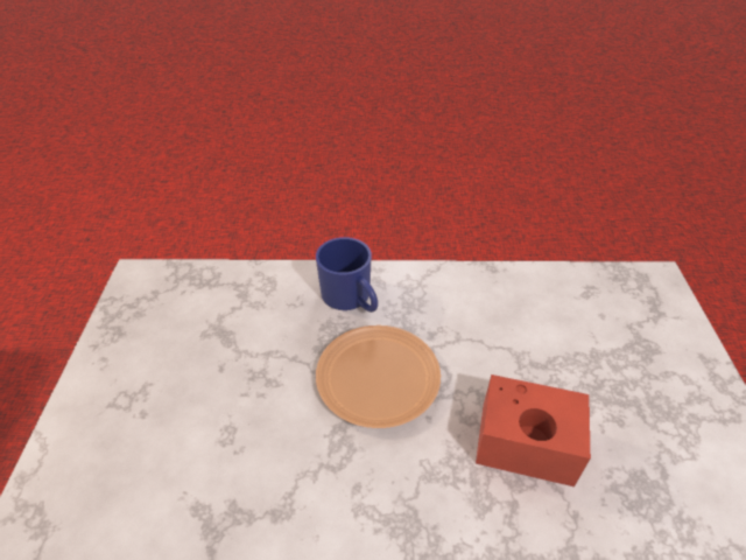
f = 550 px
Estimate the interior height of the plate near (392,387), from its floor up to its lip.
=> 0.9 centimeters
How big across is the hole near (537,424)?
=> 3.9 centimeters
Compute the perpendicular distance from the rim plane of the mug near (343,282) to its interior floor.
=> 6.9 centimeters
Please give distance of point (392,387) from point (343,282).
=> 15.4 centimeters
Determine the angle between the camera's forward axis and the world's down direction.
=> 46°
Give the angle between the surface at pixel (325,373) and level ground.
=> 26°
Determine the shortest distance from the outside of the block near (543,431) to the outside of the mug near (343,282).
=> 17.9 centimeters
